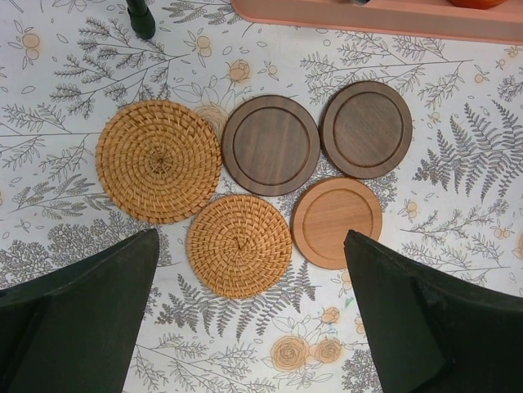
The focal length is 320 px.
Operator: Were the photo reflected across its horizontal midline, where would the pink tray at (427, 18) end up, left or right?
Robot: Right
Operator: In photo terms, if a rope tied to the pink tray at (427, 18) is pulled rightwards, does the pink tray at (427, 18) move toward the centre or away from the centre?
Robot: Away from the centre
